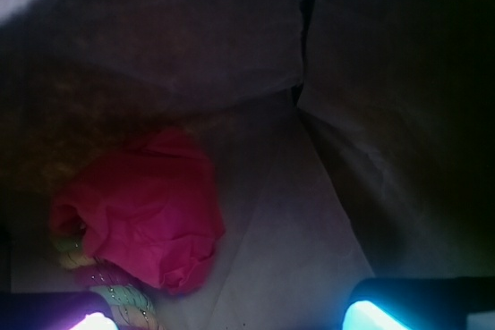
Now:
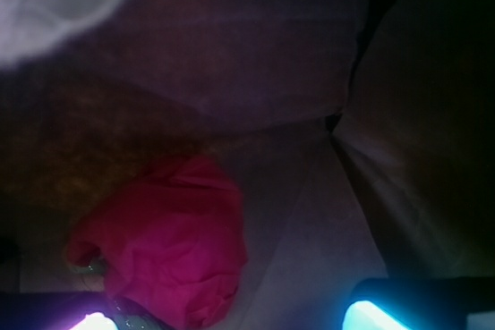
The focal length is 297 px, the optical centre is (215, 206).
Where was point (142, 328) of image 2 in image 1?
[125, 296]
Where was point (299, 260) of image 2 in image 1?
[273, 228]
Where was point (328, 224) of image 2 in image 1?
[299, 192]
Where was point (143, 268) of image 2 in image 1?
[118, 228]
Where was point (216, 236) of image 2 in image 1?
[186, 198]
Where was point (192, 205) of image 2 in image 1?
[163, 171]
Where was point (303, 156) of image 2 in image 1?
[273, 132]
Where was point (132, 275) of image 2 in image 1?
[108, 235]
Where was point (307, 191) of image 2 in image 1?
[278, 164]
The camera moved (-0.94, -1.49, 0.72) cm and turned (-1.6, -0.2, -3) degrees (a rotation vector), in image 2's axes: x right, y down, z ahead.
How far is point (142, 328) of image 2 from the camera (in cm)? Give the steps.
In image 1: (125, 296)
Lens distortion: small
With the camera's turn undone = (125, 296) rotated by (1.6, 0.2, 3) degrees = (122, 282)
Disparity in y = 282 − 328 = -46 px
Pixels from centre = 282 − 206 = 76 px
Depth = (focal length × move down − pixels from centre × move ahead) ÷ disparity = (297 × (-1.49) − 76 × 0.72) ÷ (-46) = (-442.53 − 54.72) ÷ (-46) = -497.25 ÷ (-46) = 10.8 cm
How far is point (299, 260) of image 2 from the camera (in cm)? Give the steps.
In image 1: (273, 228)
Lens distortion: small
With the camera's turn undone = (273, 228) rotated by (1.6, 0.2, 3) degrees = (273, 223)
Disparity in y = 223 − 260 = -37 px
Pixels from centre = 223 − 206 = 17 px
Depth = (focal length × move down − pixels from centre × move ahead) ÷ disparity = (297 × (-1.49) − 17 × 0.72) ÷ (-37) = (-442.53 − 12.24) ÷ (-37) = -454.77 ÷ (-37) = 12.3 cm
